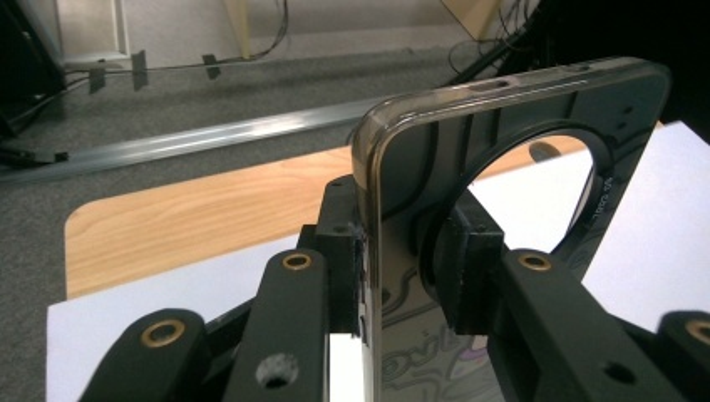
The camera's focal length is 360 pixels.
What's the range from the camera to the point at (283, 42)? Roughly is fine. Write numbers in words.
Answer: Sixty-three inches.
Distance, the point at (283, 42) to the point at (478, 134)? Roughly is fine. Write numbers in words.
Answer: Sixty-eight inches.
From where this photo was taken, how far away is the point at (200, 64)? Roughly is fine. Write numbers in words.
Answer: Fifty-seven inches.
Checking: how far is the point at (72, 124) from the point at (335, 42)? Roughly is fine. Write numbers in words.
Answer: Forty-two inches.
How far from the camera would you say the point at (414, 262) is? Roughly is fine. Write numbers in words.
Answer: Three inches.
Is the point at (109, 148) at less than 30 inches from the camera?
Answer: No.
Find out if the point at (478, 134) is farther than 2 inches from the camera
Answer: Yes.
Is the gap between the camera and the point at (335, 42) smaller than 43 inches?
Answer: No.
